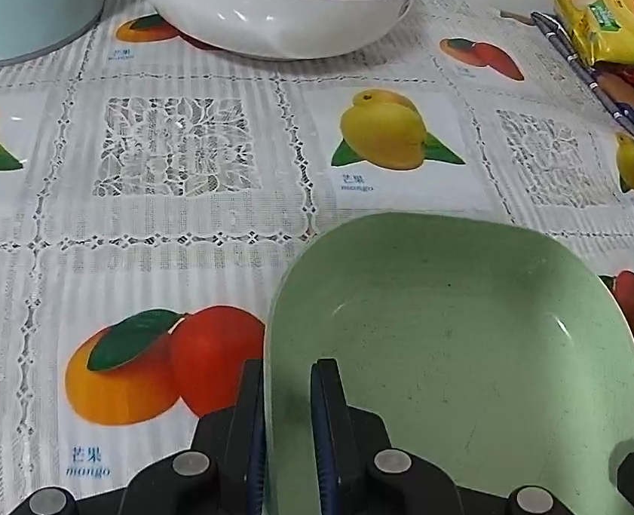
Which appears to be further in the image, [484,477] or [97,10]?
[97,10]

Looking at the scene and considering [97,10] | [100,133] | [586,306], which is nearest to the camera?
[586,306]

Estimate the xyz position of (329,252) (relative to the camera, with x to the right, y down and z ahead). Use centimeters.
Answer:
(0.4, -0.2, 14.8)

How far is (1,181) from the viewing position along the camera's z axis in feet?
0.616

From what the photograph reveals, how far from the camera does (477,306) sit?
169mm

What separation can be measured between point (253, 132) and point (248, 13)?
0.212ft

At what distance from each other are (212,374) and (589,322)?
0.490 ft

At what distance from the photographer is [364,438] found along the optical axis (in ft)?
0.290

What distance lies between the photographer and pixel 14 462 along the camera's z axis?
5.14 inches

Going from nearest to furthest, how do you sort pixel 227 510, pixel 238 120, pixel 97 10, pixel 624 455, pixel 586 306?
pixel 227 510 → pixel 624 455 → pixel 586 306 → pixel 238 120 → pixel 97 10

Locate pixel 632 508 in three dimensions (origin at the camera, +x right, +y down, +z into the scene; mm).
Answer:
(114, 89, 119)

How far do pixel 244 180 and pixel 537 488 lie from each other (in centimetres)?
18.5

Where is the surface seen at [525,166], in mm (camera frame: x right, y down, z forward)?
(137, -59, 280)

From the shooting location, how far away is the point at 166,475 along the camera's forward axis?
71 mm

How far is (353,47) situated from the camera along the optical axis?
0.850 feet

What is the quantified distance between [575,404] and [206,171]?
194mm

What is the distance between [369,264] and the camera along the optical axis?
0.156 meters

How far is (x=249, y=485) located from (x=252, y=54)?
24.1cm

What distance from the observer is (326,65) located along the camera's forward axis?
28.6 centimetres

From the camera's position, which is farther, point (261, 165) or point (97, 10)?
point (97, 10)

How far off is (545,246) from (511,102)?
7.73 inches

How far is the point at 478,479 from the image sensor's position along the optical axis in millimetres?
140

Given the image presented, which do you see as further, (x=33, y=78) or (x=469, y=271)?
(x=33, y=78)
